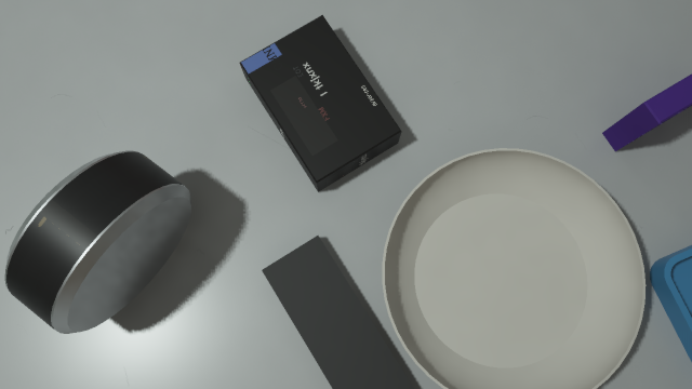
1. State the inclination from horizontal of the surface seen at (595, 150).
0°.
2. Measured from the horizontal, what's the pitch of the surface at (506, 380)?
39°.
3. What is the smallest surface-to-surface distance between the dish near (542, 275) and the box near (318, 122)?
2.8 centimetres.
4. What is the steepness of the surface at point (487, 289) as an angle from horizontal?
0°.
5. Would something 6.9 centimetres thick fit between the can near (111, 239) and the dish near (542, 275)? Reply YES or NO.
YES.
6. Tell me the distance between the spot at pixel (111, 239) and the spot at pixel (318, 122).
12.1 centimetres.
